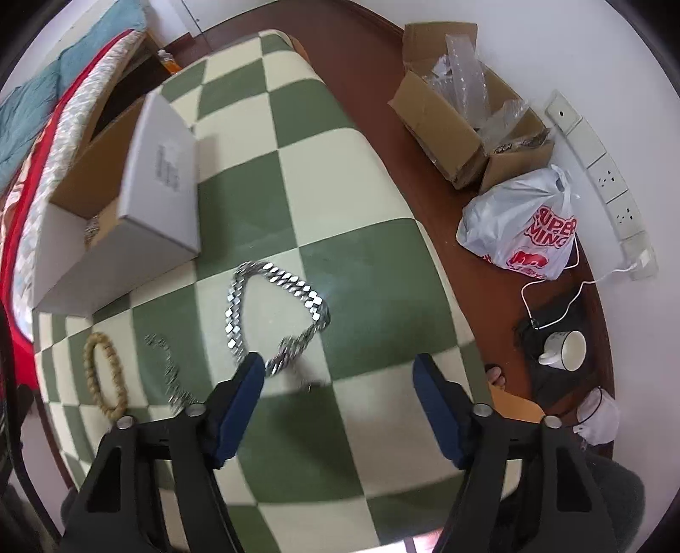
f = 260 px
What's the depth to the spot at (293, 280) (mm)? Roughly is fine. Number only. 151
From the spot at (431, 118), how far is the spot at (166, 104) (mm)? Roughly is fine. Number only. 552
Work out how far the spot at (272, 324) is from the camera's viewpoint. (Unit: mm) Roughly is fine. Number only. 149
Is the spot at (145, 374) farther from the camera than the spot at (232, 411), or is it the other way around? spot at (145, 374)
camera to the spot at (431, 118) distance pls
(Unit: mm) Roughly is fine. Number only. 482
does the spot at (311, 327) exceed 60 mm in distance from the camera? Yes
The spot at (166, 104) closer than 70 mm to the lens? No
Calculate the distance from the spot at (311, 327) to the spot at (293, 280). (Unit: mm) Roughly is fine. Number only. 29
